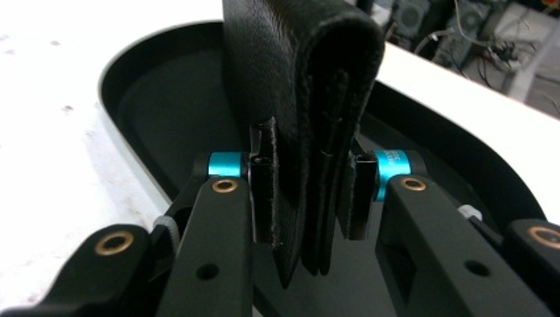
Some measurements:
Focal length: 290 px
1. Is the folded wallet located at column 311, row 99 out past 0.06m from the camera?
Yes
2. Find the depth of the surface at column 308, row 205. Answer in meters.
Around 0.092m
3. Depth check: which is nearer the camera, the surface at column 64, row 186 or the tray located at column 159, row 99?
The surface at column 64, row 186
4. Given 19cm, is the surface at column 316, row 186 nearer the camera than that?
Yes
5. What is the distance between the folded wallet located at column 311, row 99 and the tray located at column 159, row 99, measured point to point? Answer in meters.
Around 0.186m
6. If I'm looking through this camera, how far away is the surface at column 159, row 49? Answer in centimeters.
Around 24.7cm
